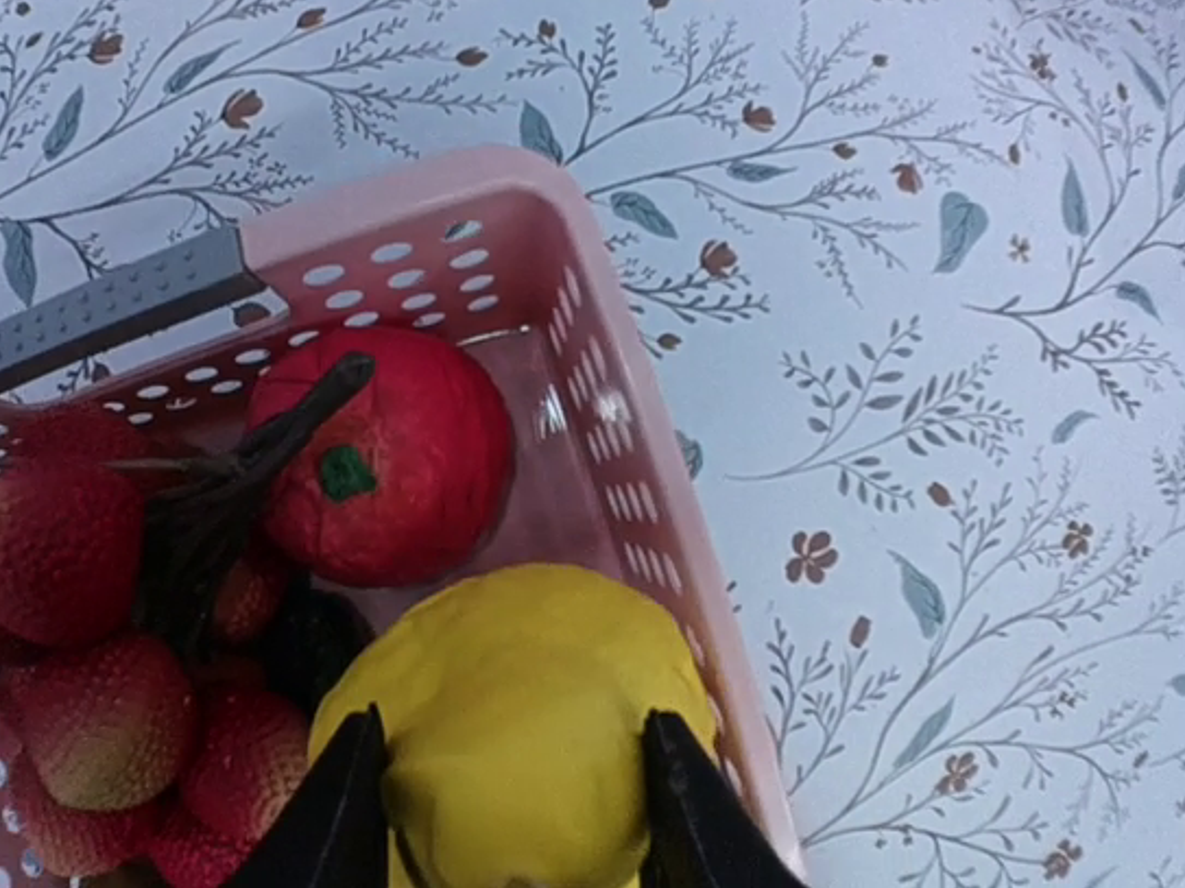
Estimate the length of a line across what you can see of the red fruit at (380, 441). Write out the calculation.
Real span ≈ 5.6 cm
Edge pixels: (380, 328), (380, 585)
Span in the image = 585 - 328 = 257 px
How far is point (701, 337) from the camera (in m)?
0.215
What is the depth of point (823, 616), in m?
0.199
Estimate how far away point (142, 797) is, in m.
0.119
